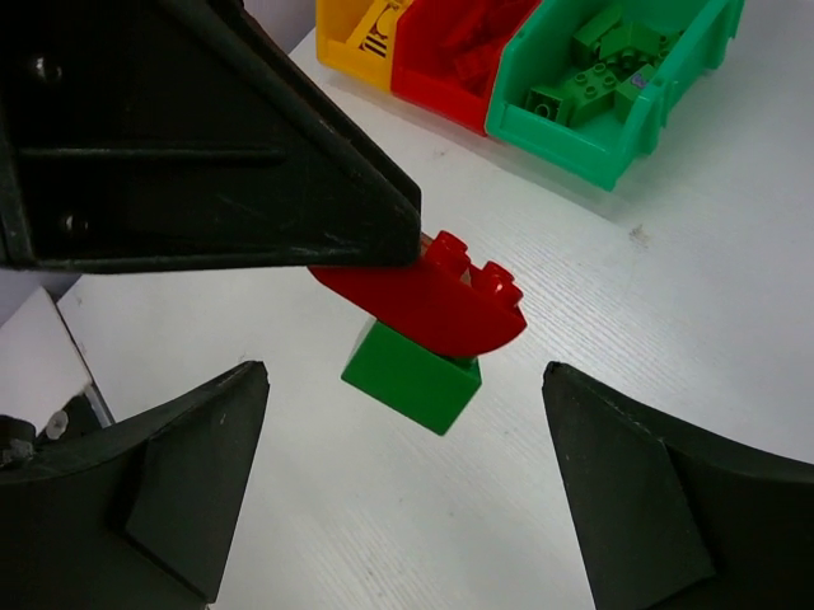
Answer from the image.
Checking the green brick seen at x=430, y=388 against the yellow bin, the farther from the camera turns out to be the yellow bin.
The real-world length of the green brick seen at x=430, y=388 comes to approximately 1.2 inches.
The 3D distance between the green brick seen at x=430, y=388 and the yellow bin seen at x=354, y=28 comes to 20.8 inches.
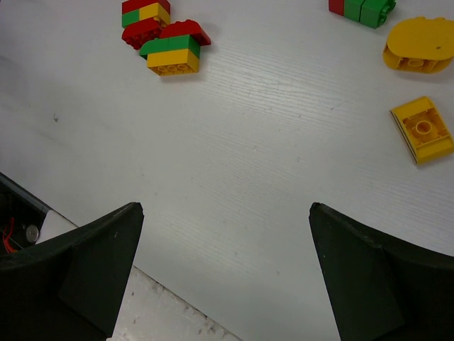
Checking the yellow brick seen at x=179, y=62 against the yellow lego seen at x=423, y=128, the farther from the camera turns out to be the yellow brick.
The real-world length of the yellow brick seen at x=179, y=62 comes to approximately 2.7 inches.
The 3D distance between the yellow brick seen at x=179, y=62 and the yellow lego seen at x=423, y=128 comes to 11.2 inches.
